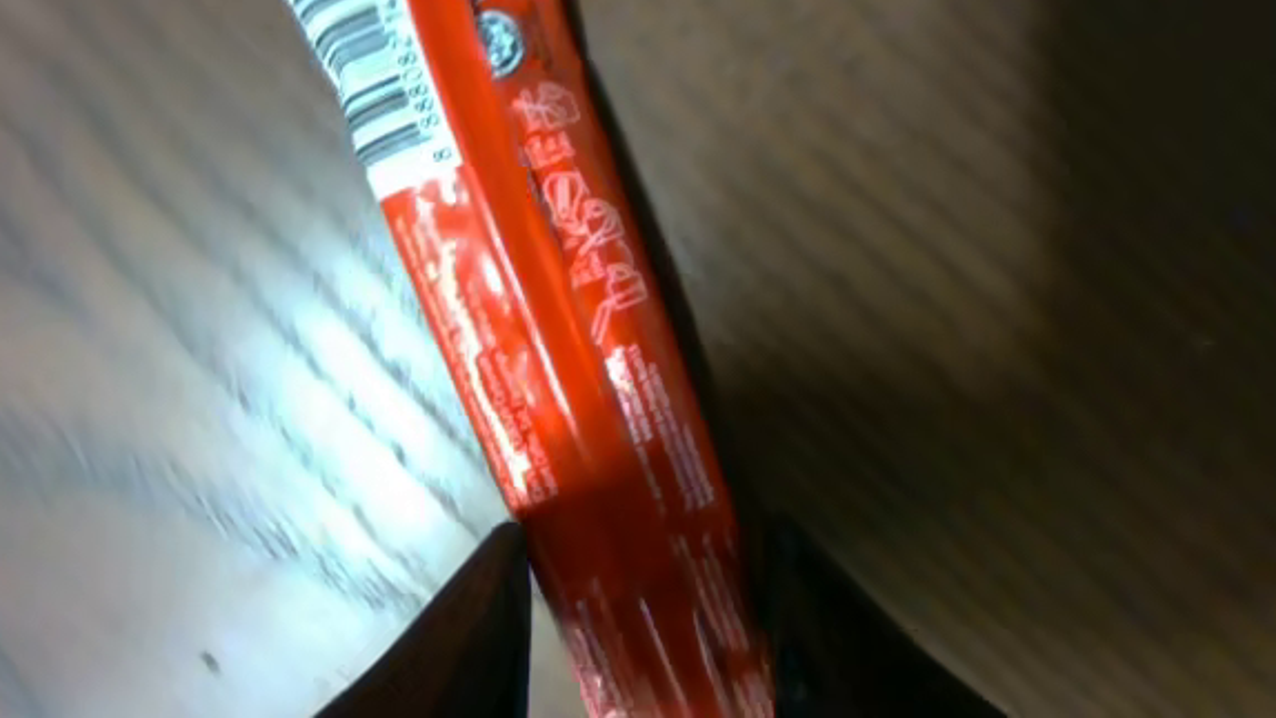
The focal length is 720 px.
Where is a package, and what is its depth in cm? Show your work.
Position in the image: (479, 138)
Opposite edges: (441, 343), (651, 269)
Size in the image = √((651 - 441)² + (343 - 269)²) = 223 px
Actual size ≈ 2.7 cm
Depth = focal length × actual size / size in the image = 720 × 2.7 / 223 = 8.7 cm
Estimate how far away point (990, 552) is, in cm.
9.7
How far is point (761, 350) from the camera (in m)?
0.10
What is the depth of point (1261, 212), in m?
0.09
